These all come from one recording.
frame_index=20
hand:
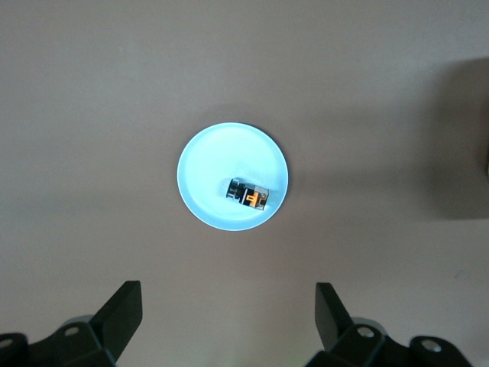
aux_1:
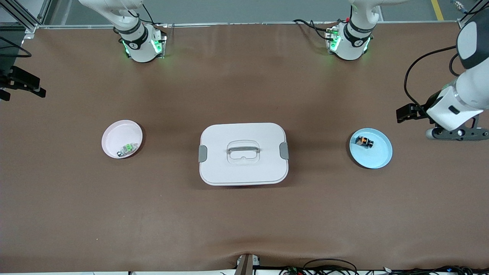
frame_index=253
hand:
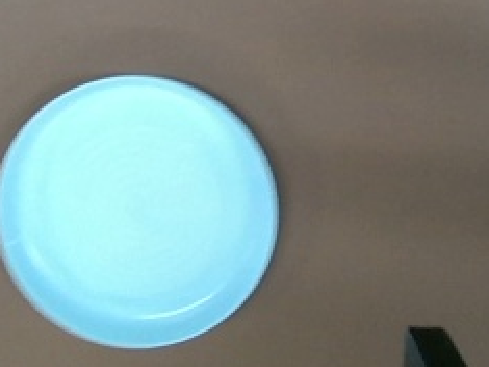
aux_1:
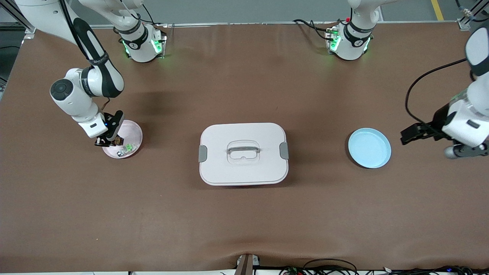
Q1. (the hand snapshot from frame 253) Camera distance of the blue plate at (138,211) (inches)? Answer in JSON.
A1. {"value_in": 21.6}

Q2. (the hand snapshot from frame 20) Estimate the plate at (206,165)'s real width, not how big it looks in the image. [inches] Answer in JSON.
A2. {"value_in": 7.3}

